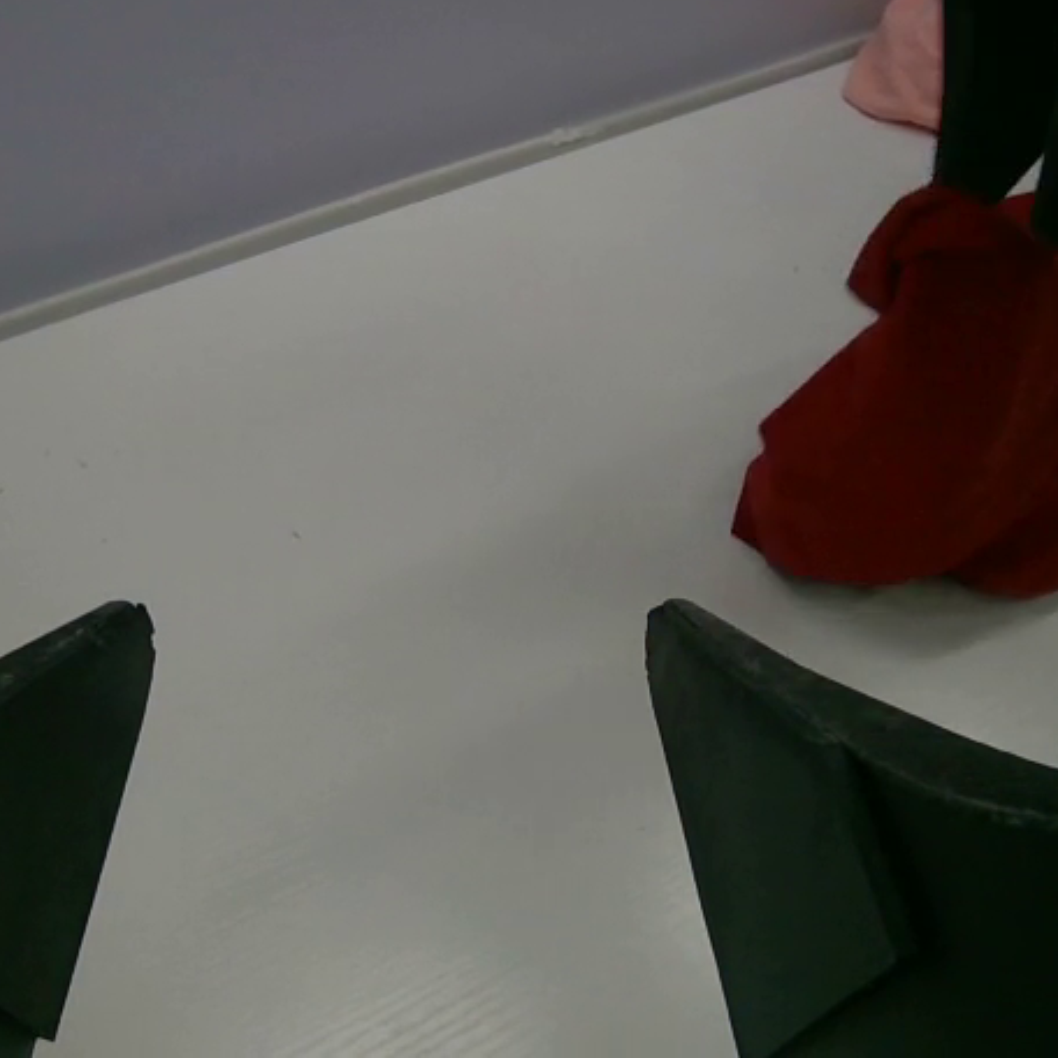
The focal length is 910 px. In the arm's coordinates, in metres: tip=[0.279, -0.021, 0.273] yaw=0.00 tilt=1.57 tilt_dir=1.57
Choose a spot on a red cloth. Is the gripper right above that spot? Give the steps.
Red cloth: pixel (975, 444)
Where the gripper would land: (477, 977)
Gap right in the image ≈ 0.209 m
Gap up in the image ≈ 0.164 m
Image right, in the arm's axes = (cos(yaw), sin(yaw)) = (cos(0.00), sin(0.00)) = (1.000, 0.000)
Image up, in the arm's axes = (-sin(yaw), cos(yaw)) = (0.000, 1.000)
Move = gap right × image right + gap up × image up = 0.209 × (1.000, 0.000) + 0.164 × (0.000, 1.000) = (0.209, 0.164) m
Target = tip + move = (0.279, -0.021) + (0.209, 0.164) = (0.488, 0.143) m
Length of the move = √(0.209² + 0.164²) = 0.266 m
Lined up (within 0.02 m)? 0.266 ≥ 0.02, so no
